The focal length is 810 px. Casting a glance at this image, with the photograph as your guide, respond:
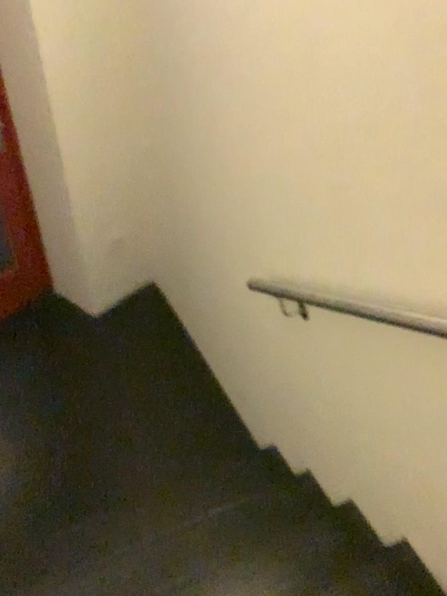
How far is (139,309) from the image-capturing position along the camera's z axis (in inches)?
160

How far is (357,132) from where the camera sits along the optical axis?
1828 millimetres

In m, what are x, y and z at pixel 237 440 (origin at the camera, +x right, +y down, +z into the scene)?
(0.06, 0.60, 3.37)

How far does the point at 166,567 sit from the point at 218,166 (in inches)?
53.0

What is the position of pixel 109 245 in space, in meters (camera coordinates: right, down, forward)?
(-0.53, -0.25, 3.79)

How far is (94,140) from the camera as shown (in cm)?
347

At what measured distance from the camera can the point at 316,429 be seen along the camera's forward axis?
2.67m

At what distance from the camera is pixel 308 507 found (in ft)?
8.94

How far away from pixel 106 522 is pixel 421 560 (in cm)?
127

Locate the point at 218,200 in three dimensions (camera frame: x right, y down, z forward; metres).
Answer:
(-0.02, -0.35, 2.90)

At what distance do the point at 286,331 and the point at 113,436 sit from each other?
1153 mm

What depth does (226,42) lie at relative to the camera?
2403 millimetres

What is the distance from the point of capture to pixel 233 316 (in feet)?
10.3

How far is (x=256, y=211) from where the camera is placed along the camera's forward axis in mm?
2585

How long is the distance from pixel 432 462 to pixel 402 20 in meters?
1.05

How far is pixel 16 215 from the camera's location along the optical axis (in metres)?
3.77
